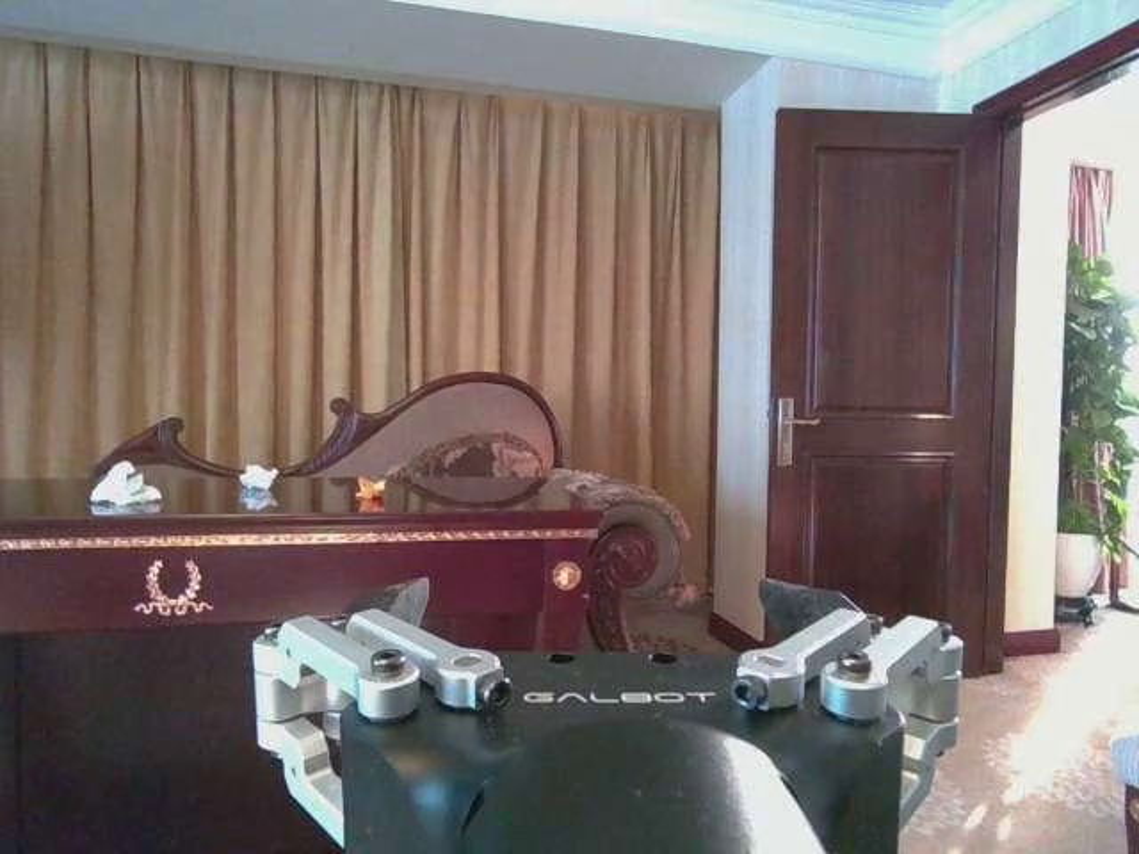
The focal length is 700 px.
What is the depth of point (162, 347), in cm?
282.2
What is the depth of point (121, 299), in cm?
278.3
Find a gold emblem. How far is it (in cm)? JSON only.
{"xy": [184, 604], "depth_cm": 92.3}
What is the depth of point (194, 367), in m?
2.867
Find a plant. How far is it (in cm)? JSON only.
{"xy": [1097, 452], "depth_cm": 303.6}
